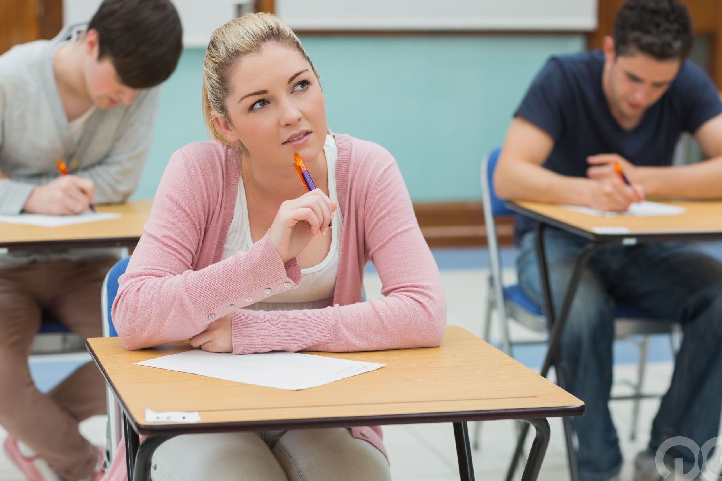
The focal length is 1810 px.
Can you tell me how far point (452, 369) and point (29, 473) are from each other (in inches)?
86.0

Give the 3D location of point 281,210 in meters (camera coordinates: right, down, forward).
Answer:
(-0.11, -0.04, 2.54)

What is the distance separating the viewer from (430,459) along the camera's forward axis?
502 cm

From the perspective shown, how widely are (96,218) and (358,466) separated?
1.84 m

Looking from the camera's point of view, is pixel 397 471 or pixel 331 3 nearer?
pixel 397 471

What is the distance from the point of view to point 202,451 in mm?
2500

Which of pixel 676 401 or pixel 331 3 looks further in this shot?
pixel 331 3

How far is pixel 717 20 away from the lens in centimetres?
1023

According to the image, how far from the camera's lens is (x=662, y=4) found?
460cm

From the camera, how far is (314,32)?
31.0 ft

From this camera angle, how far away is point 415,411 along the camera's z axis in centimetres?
207

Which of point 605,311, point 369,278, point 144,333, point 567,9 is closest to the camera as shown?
point 144,333

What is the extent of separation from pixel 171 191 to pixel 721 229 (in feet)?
5.18

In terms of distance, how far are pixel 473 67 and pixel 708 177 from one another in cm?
521

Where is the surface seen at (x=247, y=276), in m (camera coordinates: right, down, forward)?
(-0.16, 0.05, 2.53)

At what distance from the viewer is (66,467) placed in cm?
429

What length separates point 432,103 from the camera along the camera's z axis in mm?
9990

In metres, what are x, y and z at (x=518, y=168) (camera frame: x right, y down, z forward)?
(0.40, -0.19, 4.66)

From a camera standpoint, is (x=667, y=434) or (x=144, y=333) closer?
(x=144, y=333)

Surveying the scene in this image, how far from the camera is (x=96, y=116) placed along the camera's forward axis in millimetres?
4608

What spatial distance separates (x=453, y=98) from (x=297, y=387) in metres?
7.87

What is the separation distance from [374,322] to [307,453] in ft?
0.71

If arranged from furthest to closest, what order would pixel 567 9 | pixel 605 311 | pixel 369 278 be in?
1. pixel 567 9
2. pixel 369 278
3. pixel 605 311
